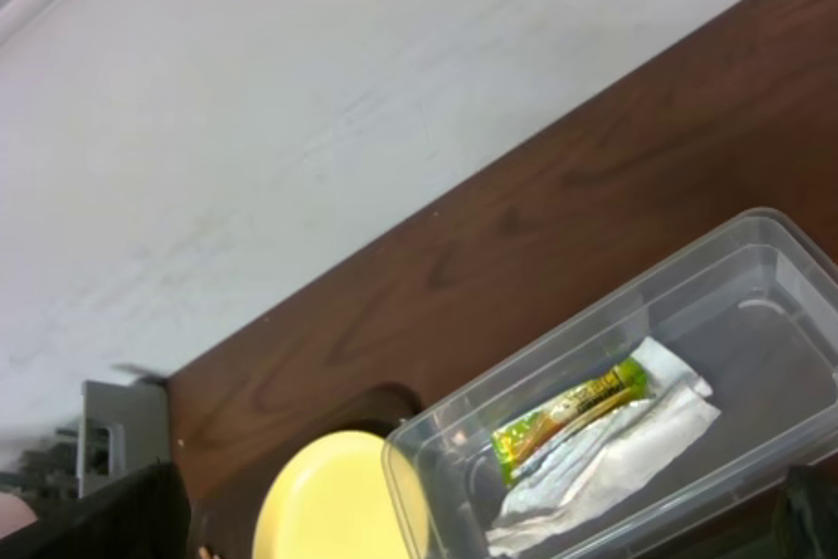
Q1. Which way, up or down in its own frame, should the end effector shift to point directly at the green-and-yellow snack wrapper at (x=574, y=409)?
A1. Down.

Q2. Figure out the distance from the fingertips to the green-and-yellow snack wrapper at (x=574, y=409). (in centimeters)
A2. 37.1 cm.

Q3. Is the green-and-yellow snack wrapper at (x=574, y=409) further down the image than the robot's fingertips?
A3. No.

